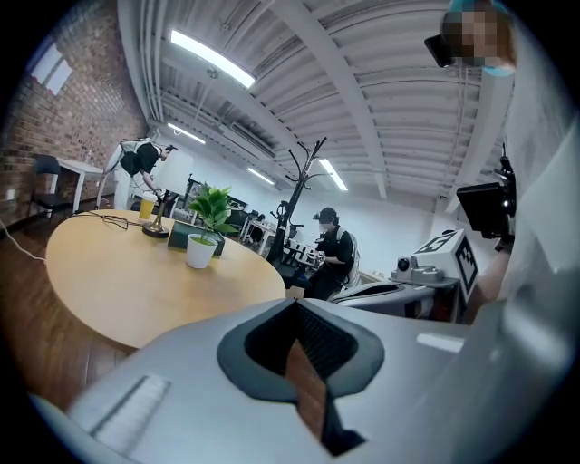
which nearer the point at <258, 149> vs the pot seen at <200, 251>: the pot seen at <200, 251>
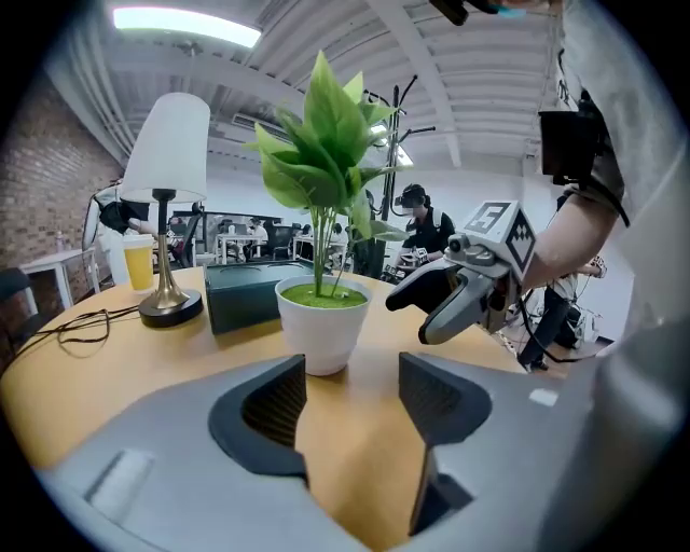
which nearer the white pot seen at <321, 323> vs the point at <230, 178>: the white pot seen at <321, 323>
